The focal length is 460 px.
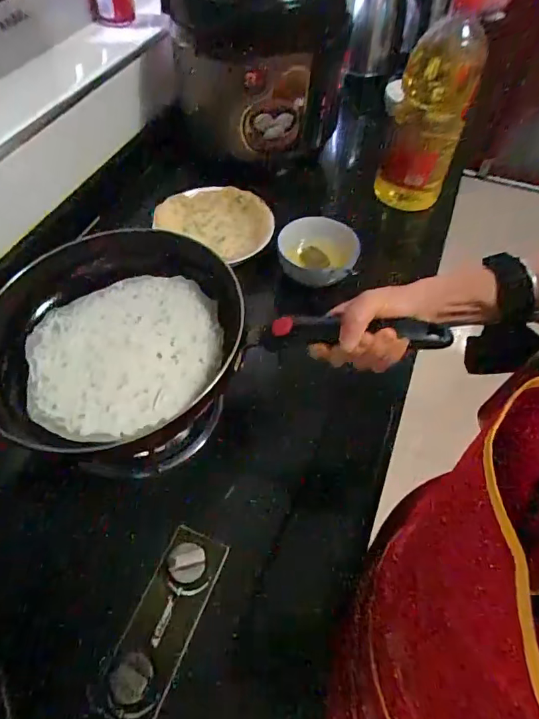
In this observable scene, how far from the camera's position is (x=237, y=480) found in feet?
1.639

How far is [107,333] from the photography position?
0.540 metres

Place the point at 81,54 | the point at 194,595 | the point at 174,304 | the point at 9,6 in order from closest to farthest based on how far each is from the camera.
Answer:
the point at 194,595 → the point at 174,304 → the point at 9,6 → the point at 81,54

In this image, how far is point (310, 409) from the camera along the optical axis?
19.15 inches

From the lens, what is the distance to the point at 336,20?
1.055m

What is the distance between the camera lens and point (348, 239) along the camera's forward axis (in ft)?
2.537

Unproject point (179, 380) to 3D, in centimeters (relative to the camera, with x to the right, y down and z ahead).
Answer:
(-9.9, 2.2, 50.6)

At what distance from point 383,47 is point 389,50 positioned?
0.91 inches

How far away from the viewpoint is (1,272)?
66.3 cm

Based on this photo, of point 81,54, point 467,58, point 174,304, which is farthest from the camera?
point 81,54

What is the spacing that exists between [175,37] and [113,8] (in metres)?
0.144

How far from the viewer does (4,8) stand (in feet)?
2.153

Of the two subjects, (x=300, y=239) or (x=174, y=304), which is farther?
(x=300, y=239)

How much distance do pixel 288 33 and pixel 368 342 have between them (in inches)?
26.38

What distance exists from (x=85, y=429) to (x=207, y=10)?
67.9 cm

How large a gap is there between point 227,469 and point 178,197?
515 mm

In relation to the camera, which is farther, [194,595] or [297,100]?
[297,100]

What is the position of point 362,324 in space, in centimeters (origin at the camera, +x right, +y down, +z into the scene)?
(7.9, -3.0, 39.6)

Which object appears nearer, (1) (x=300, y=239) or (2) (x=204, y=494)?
(2) (x=204, y=494)

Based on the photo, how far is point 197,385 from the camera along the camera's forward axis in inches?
19.45

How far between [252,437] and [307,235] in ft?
1.311

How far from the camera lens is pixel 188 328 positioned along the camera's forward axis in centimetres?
53.4

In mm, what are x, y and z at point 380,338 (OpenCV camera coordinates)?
(92, -17, 387)
